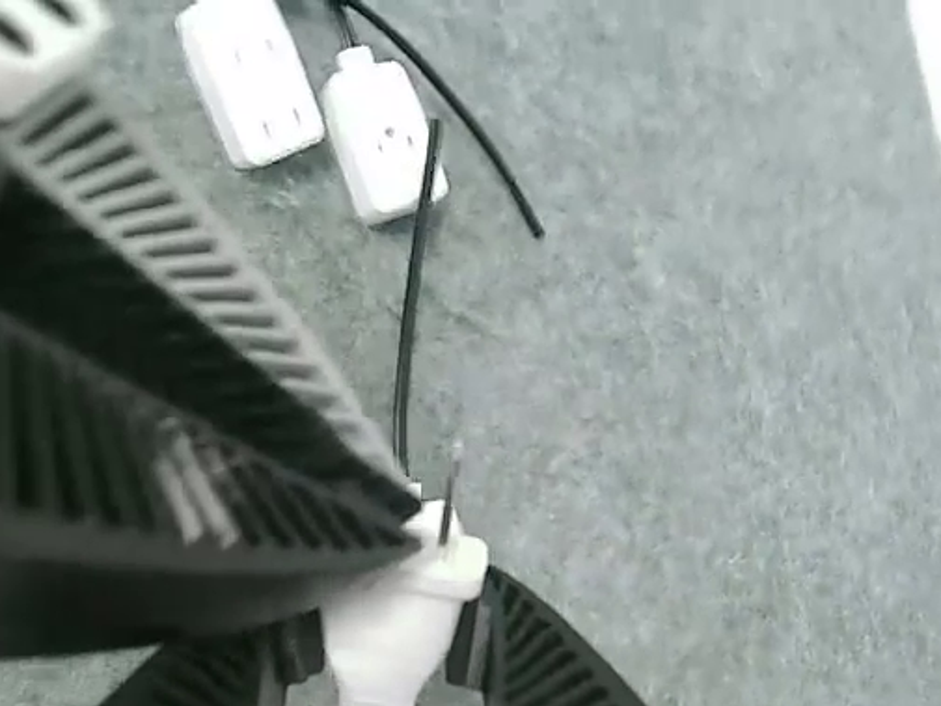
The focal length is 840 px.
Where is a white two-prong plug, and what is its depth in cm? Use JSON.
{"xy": [390, 624], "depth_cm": 12.3}
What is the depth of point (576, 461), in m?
0.341
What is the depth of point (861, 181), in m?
0.418
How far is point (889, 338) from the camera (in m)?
0.415
